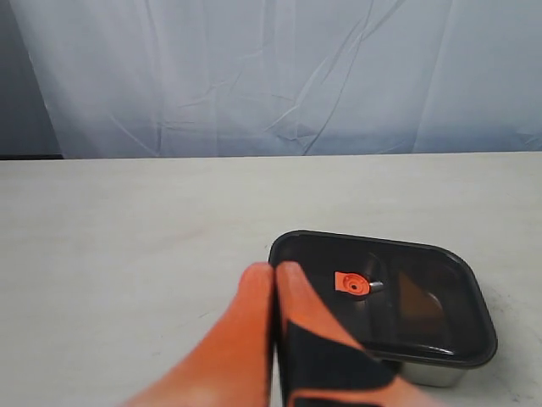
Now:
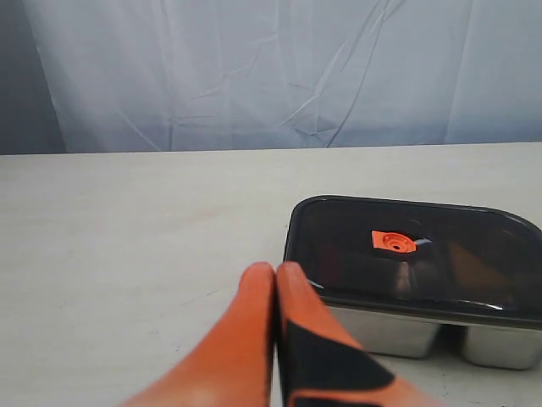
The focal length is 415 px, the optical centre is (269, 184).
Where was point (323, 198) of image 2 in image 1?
[297, 234]
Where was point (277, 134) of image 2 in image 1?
[260, 138]
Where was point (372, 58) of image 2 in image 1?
[350, 74]
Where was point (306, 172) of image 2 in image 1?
[286, 184]
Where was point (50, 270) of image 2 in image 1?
[62, 291]
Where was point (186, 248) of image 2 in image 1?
[179, 268]
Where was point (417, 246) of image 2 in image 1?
[371, 287]
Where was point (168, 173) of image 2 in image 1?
[159, 184]
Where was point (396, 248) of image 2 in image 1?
[354, 287]
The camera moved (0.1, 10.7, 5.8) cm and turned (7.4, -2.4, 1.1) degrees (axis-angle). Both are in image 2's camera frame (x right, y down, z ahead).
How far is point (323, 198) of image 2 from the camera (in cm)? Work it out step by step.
In image 1: (297, 234)
Lens distortion: small
With the camera's turn undone = (297, 234) rotated by (-7.4, 2.4, -1.1) degrees = (317, 289)
Parallax in y = 289 - 198 = 91 px
Pixels from centre = 289 - 184 = 105 px
Depth = (focal length * move down - pixels from centre * move ahead) / parallax = (415 * 10.7 - 105 * 5.8) / 91 = (4440.5 - 609) / 91 = 3831.5 / 91 = 42.1 cm
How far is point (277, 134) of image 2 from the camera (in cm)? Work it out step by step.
In image 1: (260, 138)
Lens distortion: small
With the camera's turn undone = (260, 138) rotated by (-7.4, 2.4, -1.1) degrees = (277, 192)
Parallax in y = 192 - 134 = 58 px
Pixels from centre = 192 - 184 = 8 px
Depth = (focal length * move down - pixels from centre * move ahead) / parallax = (415 * 10.7 - 8 * 5.8) / 58 = (4440.5 - 46.4) / 58 = 4394.1 / 58 = 75.8 cm
